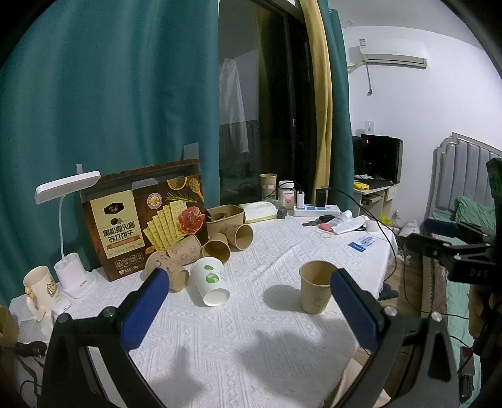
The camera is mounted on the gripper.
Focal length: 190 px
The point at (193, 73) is 53.5 cm above the work surface.
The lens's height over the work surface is 29.4 cm.
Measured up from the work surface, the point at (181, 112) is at 40.7 cm.
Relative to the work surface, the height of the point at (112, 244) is 9.9 cm.
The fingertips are 21.4 cm off the work surface.
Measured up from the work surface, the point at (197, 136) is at 32.4 cm.
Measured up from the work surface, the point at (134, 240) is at 8.9 cm.
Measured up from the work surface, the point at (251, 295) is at 0.0 cm.
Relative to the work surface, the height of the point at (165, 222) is 10.7 cm.
